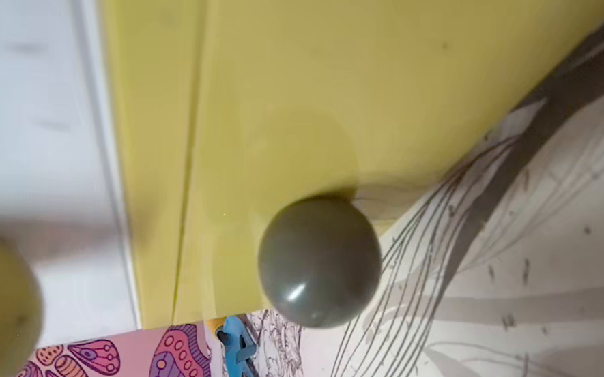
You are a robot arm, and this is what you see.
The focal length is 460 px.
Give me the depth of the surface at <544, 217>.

87 millimeters.

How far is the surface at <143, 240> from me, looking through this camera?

103 millimeters.

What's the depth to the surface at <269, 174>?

87 millimeters.

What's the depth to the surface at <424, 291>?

127 millimeters.

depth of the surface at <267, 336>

293 millimeters.

